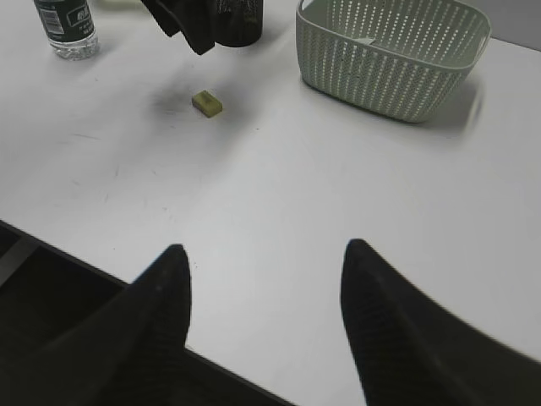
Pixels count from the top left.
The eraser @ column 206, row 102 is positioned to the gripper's left.
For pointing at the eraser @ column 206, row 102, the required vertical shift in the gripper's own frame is down.
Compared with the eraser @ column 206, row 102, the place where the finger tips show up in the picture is lower.
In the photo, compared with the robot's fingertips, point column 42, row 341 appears lower.
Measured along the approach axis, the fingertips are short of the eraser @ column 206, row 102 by 15.0 in.
